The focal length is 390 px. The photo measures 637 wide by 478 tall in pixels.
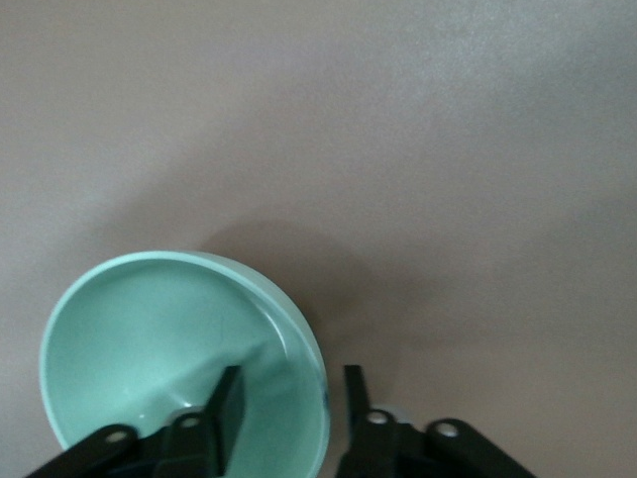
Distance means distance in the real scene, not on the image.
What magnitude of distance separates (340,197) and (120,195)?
0.385 ft

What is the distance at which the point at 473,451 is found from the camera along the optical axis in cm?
9.8

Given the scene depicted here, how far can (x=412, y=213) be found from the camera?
0.607 feet

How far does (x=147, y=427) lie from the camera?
180 millimetres

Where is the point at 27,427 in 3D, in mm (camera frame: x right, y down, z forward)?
(-181, 118, 241)

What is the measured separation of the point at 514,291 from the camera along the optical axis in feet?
0.60

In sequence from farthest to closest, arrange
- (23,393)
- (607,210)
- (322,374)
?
(23,393) → (607,210) → (322,374)

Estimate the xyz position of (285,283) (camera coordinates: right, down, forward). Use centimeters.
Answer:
(-1.7, 2.3, 20.1)

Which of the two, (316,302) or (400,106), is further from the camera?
(316,302)

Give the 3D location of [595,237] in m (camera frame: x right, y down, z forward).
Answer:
(0.125, 0.000, 0.174)

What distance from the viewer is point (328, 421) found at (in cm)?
15.7

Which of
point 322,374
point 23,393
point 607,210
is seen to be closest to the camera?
point 322,374

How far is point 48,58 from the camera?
0.658 ft

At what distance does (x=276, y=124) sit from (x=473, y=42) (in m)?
0.10

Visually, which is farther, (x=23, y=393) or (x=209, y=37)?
(x=23, y=393)

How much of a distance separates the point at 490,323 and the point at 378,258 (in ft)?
0.21

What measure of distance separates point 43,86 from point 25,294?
11.8 centimetres

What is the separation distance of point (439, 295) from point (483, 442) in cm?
9.3

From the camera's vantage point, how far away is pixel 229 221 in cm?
20.1

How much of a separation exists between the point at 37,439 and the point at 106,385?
119 millimetres

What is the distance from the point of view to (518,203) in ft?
0.58

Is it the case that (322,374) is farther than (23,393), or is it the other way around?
(23,393)

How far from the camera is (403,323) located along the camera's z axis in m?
0.20
